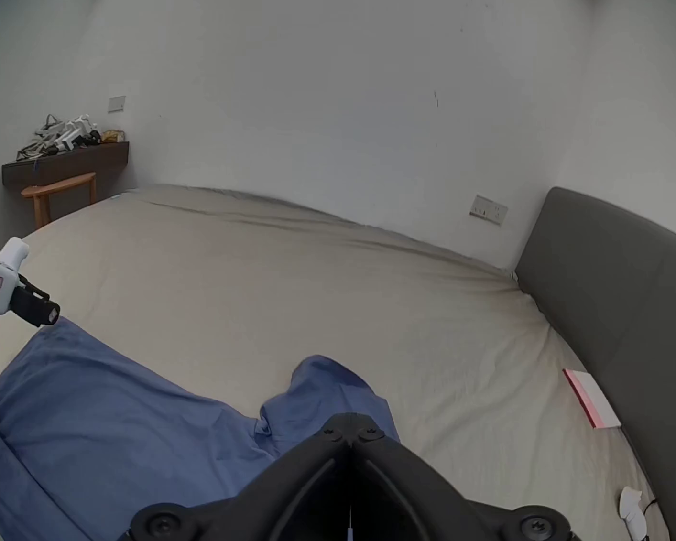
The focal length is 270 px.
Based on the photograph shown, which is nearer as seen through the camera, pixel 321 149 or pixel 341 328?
pixel 341 328

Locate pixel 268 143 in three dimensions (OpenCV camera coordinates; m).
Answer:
(-0.325, -0.595, 1.163)

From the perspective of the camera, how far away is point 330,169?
3.867 feet

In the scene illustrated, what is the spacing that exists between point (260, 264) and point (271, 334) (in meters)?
0.281

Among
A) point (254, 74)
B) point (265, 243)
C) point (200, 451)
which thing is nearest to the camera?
point (200, 451)

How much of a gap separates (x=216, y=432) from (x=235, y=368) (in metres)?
0.116

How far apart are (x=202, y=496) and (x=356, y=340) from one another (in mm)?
380

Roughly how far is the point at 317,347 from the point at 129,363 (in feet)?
1.075

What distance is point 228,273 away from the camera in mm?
631

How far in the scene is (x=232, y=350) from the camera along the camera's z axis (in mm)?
419

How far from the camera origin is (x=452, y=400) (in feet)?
1.341

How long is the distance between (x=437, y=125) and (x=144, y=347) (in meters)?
1.246

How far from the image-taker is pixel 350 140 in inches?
43.77

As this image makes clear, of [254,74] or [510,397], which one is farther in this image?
[254,74]

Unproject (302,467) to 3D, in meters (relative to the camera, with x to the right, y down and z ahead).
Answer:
(-0.011, 0.057, 0.065)

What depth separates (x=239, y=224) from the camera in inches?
36.65

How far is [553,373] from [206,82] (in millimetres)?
1805

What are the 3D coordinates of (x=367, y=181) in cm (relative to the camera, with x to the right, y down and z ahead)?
(12.7, -40.2, 117.5)

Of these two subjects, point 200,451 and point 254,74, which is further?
point 254,74

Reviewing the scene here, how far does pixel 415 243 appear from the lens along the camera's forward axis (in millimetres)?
1166

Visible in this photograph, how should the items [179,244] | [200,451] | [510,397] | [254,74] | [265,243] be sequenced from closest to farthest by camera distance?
[200,451] < [510,397] < [179,244] < [265,243] < [254,74]

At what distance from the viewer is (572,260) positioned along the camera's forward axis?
76.2 cm

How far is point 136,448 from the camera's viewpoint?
0.224 m
